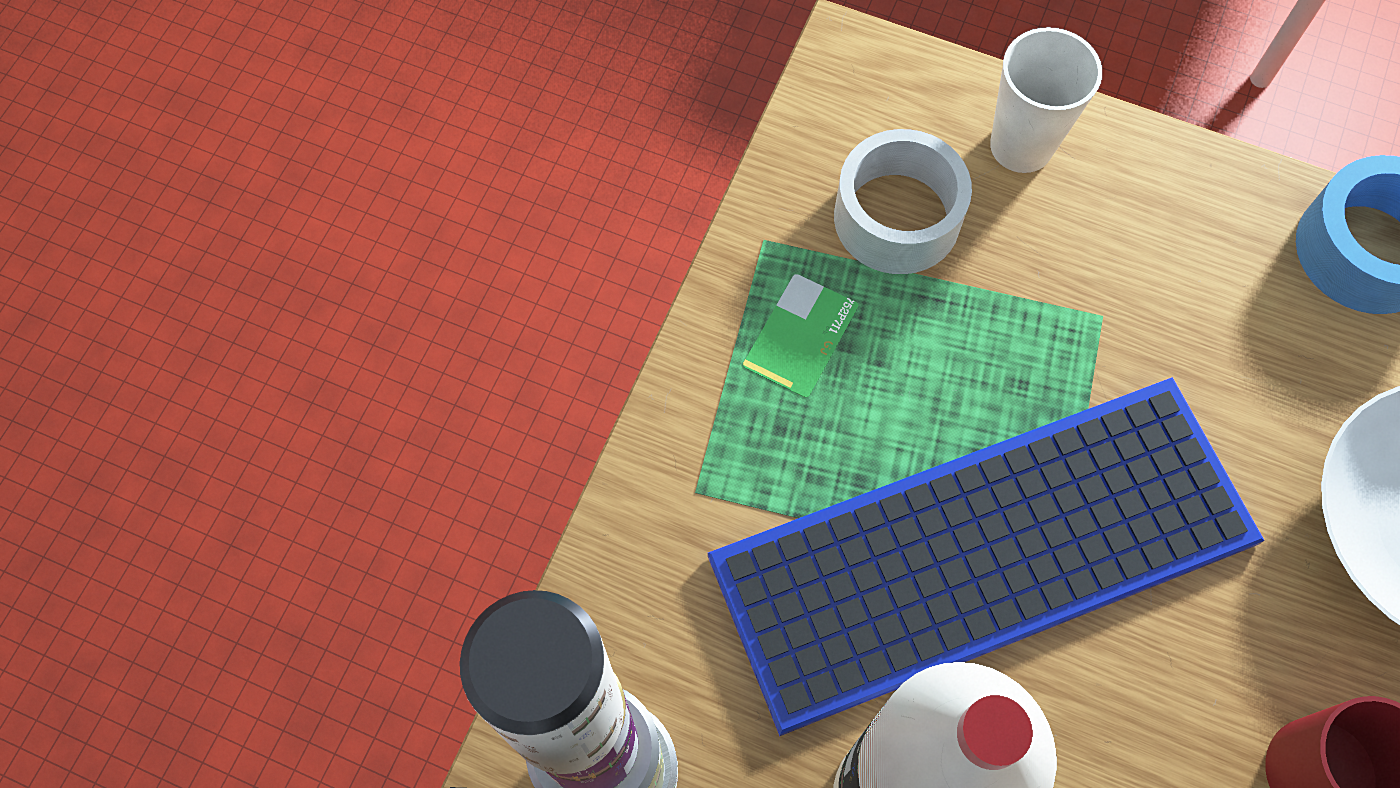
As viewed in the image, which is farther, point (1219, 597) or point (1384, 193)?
point (1384, 193)

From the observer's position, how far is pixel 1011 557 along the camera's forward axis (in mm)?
910

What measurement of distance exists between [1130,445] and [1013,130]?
0.246 meters

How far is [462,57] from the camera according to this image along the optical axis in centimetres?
181.6

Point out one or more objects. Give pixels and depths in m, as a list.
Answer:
- can (543,680): 0.487 m
- cup (1045,81): 1.015 m

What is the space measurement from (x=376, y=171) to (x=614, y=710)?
1318 mm

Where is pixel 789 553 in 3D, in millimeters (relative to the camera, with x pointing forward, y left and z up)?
(912, -61, -108)

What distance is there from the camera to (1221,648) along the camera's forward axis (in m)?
0.904

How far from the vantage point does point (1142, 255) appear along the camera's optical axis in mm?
1015

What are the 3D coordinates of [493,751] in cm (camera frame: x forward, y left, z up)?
(88.0, 13.5, -23.4)

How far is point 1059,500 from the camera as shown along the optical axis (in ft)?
3.036

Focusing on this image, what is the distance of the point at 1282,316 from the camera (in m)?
0.996

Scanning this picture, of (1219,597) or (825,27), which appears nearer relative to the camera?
(1219,597)

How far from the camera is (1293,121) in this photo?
5.816 feet

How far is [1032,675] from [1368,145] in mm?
1196

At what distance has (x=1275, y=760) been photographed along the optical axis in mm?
860

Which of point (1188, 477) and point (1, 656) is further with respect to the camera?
point (1, 656)

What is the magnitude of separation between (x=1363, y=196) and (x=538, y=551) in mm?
937
